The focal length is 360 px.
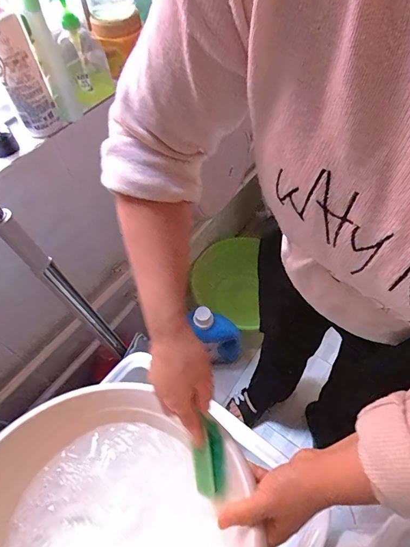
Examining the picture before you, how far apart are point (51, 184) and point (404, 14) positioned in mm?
651

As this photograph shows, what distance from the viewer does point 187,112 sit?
0.951 feet

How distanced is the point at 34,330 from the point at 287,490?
2.403 ft

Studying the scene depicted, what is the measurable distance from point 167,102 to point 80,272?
65.4cm

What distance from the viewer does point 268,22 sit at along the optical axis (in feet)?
0.669

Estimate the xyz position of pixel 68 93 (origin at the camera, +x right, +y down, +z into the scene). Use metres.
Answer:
(-0.235, -0.310, 0.605)

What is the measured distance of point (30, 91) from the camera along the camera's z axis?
544 mm

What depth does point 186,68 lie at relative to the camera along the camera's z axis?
10.23 inches

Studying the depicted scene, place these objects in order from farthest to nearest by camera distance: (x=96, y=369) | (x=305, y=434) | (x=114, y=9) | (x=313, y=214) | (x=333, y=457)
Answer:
(x=305, y=434)
(x=96, y=369)
(x=114, y=9)
(x=333, y=457)
(x=313, y=214)

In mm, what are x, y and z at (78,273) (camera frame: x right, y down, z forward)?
(-308, 0, 864)

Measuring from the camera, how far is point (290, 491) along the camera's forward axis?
13.42 inches

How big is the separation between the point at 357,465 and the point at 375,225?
0.722 feet

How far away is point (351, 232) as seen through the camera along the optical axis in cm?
26.0

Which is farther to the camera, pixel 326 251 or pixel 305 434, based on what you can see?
pixel 305 434

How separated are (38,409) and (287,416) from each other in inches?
36.96

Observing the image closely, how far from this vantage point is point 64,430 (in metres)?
0.457

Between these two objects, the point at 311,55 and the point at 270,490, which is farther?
the point at 270,490

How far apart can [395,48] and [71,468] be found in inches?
20.89

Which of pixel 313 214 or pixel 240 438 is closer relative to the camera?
pixel 313 214

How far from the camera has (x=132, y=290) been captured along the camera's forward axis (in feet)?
3.338

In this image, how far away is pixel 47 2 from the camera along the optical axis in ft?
1.722

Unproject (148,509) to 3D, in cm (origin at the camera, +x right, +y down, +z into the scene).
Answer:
(-7.0, 29.3, 45.0)

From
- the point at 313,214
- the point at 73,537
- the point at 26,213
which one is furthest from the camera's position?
the point at 26,213
